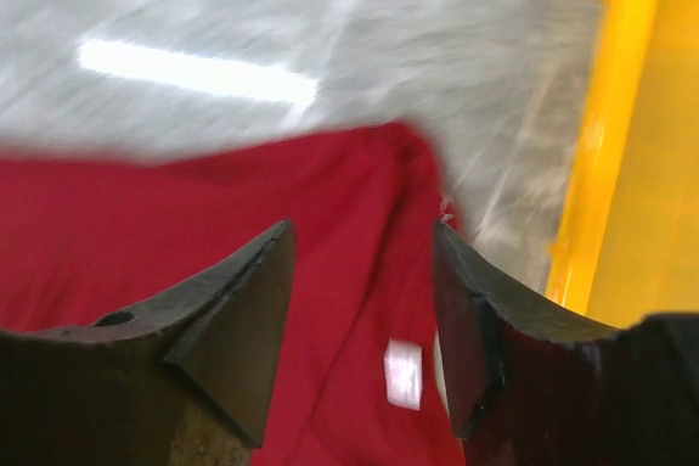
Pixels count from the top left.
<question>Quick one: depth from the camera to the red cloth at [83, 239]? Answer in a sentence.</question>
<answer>The camera sees the red cloth at a depth of 267mm.</answer>
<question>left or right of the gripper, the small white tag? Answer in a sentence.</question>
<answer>Relative to my fingers, the small white tag is on my right.</answer>
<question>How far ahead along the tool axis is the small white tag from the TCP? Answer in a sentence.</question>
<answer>Projected onto the approach axis, the distance from the fingertips to the small white tag comes to 11mm.</answer>
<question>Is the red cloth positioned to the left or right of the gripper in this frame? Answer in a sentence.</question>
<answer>Relative to the gripper, the red cloth is on the left.</answer>
